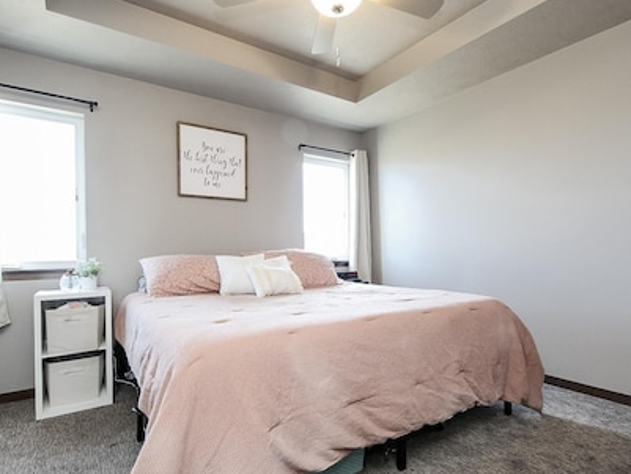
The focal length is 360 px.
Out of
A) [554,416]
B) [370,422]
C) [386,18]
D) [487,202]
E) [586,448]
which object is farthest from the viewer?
[487,202]

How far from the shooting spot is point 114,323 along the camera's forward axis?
272cm

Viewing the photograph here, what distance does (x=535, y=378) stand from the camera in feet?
7.06

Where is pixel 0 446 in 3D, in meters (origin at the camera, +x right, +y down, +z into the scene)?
(-1.67, 1.11, 1.88)

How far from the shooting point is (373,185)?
435 cm

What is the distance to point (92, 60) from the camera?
276 centimetres

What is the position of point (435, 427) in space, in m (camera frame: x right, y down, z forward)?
(0.70, 1.11, 2.06)

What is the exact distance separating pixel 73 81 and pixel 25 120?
443 mm

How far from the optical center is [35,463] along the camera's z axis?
1.72 metres

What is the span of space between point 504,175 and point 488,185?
0.15m

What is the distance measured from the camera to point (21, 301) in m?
2.55

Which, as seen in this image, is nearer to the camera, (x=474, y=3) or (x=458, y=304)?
(x=458, y=304)

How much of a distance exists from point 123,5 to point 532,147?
3105mm

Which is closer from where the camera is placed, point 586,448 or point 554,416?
point 586,448

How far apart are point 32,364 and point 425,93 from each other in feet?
12.6

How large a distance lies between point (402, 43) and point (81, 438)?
3.44 meters

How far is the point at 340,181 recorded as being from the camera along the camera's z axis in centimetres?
437

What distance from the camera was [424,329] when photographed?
5.90ft

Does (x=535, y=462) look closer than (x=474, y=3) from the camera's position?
Yes

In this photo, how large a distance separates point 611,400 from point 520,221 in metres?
1.41

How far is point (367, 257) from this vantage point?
4194 mm

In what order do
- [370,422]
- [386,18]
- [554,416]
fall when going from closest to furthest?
1. [370,422]
2. [554,416]
3. [386,18]

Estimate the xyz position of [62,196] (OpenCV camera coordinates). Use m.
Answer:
(-1.91, -0.30, 2.77)
